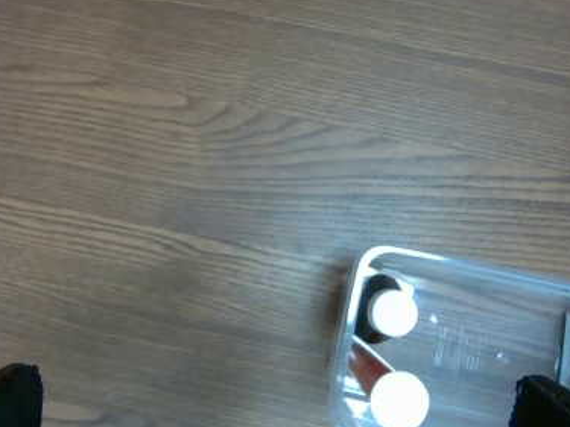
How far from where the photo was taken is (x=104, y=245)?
1.397 ft

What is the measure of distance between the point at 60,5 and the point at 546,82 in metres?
0.460

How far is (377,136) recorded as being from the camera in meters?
0.452

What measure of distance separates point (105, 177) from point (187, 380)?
19.1 cm

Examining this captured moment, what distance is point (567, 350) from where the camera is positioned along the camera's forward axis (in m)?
0.434

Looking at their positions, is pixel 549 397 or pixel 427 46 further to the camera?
pixel 427 46

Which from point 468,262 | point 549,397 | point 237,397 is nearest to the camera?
point 549,397

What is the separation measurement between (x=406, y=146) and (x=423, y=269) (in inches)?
4.41

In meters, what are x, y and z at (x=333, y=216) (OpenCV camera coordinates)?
(0.043, 0.003, 0.440)

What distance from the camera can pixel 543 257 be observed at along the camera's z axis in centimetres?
44.7

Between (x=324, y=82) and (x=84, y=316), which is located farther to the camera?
(x=324, y=82)

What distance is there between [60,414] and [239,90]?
319mm

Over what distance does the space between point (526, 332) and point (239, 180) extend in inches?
11.30

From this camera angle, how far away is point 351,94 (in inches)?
17.97

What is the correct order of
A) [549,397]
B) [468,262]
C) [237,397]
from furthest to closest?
1. [468,262]
2. [237,397]
3. [549,397]

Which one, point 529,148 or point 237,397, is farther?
point 529,148

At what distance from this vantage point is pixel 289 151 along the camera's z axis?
44.6cm

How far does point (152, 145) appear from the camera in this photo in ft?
1.442

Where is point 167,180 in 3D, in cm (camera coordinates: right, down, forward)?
(-10.4, -3.0, 43.6)

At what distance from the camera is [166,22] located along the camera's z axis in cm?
45.6

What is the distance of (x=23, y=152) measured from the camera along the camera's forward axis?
43.2 centimetres

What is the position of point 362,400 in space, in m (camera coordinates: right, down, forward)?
(0.066, 0.159, 0.418)

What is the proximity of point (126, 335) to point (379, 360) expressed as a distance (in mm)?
215
